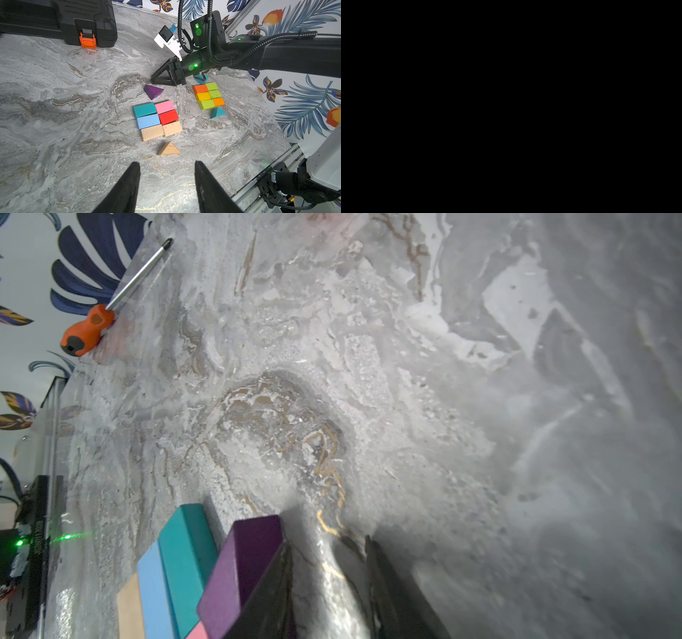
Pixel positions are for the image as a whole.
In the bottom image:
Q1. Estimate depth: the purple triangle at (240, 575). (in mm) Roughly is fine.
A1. 89

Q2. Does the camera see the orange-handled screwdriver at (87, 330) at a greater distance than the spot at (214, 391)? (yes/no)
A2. yes

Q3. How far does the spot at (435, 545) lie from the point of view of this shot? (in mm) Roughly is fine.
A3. 85

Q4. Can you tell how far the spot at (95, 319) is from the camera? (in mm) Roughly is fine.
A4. 346

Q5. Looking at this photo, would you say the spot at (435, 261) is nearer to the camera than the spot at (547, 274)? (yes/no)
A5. no

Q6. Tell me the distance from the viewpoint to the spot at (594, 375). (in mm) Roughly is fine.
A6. 73

